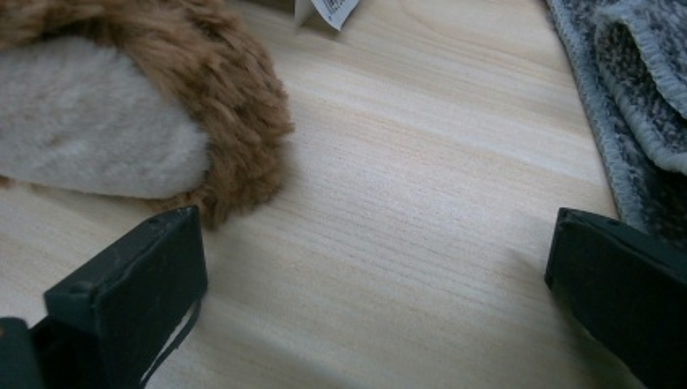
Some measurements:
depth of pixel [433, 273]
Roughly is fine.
4 inches
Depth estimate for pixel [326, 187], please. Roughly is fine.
4 inches
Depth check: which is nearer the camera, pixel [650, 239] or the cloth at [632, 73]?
pixel [650, 239]
